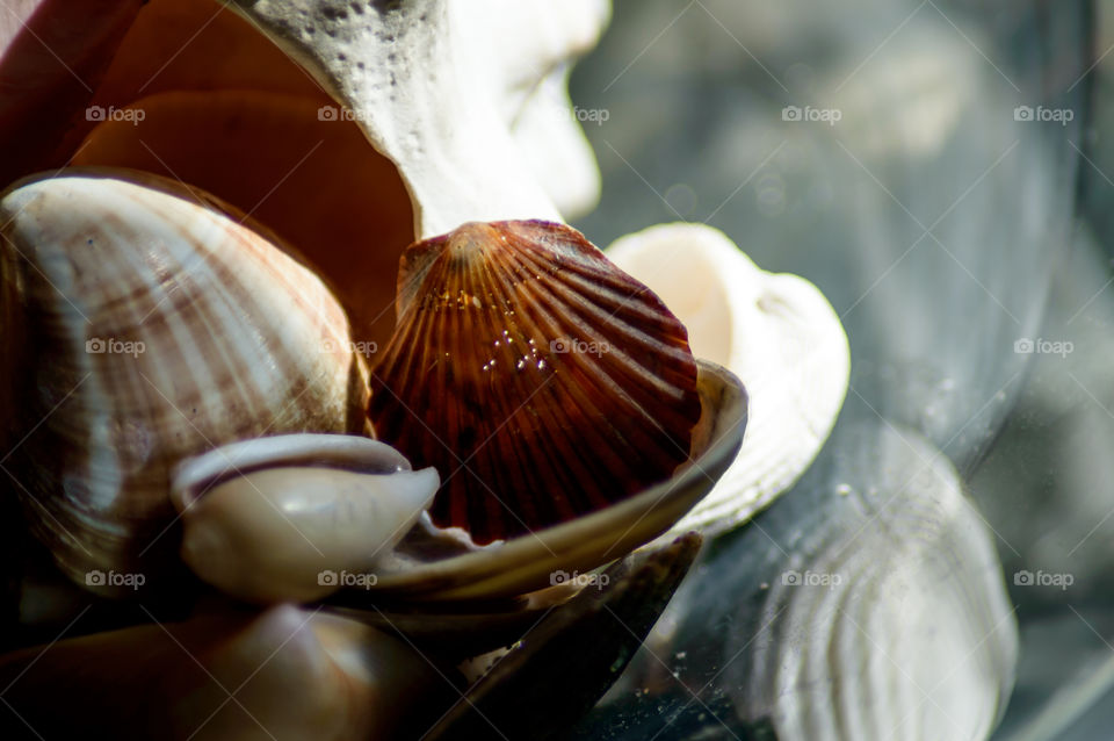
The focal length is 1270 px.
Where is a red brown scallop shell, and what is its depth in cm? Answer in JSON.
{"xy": [532, 379], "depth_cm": 10.9}
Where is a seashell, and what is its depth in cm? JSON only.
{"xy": [577, 536], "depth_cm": 10.2}
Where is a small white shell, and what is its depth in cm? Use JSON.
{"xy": [753, 350], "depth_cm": 14.5}
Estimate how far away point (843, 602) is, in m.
0.133
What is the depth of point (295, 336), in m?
0.106
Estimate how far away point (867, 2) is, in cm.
18.2
